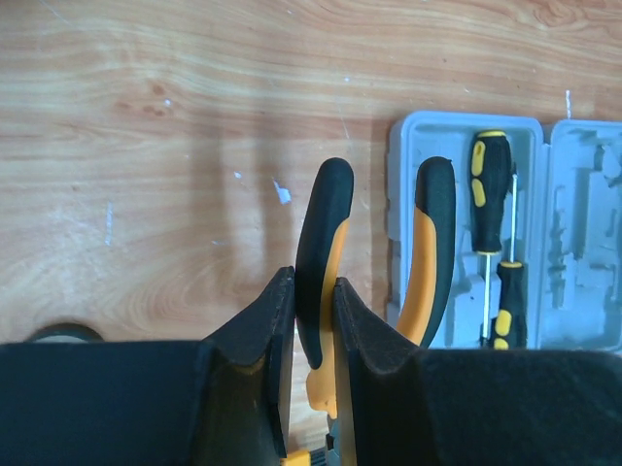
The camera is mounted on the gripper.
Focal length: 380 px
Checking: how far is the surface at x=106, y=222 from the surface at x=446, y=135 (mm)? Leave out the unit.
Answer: 213
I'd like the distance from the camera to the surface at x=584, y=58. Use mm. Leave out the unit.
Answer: 306
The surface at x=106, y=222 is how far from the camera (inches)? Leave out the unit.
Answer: 7.5
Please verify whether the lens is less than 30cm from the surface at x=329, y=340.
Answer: yes
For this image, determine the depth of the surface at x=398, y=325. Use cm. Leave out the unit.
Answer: 14.9
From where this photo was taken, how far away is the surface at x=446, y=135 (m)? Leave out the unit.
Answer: 0.255
